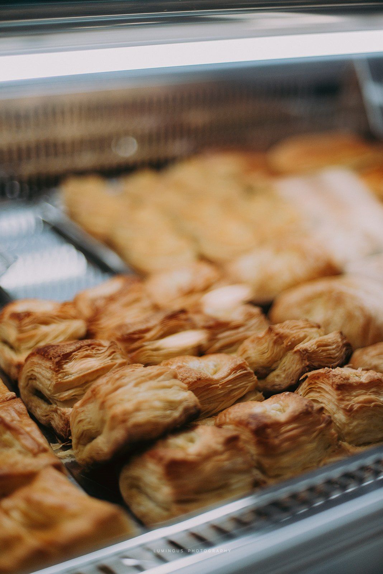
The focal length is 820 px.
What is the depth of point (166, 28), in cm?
52.6
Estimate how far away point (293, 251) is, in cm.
77.4
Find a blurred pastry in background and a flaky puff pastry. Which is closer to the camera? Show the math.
Blurred pastry in background: pixel (292, 352), depth ≈ 59.4 cm
Flaky puff pastry: pixel (187, 473), depth ≈ 47.7 cm
Comparison: 47.7 < 59.4
Closer to the camera: flaky puff pastry
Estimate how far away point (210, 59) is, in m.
0.538
